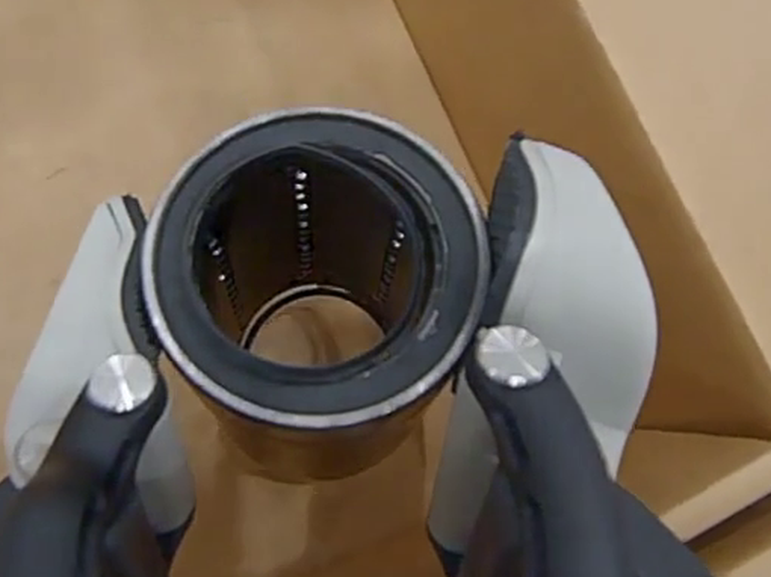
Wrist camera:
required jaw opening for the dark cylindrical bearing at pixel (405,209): 4.8 cm
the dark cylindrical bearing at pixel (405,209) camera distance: 11.1 cm
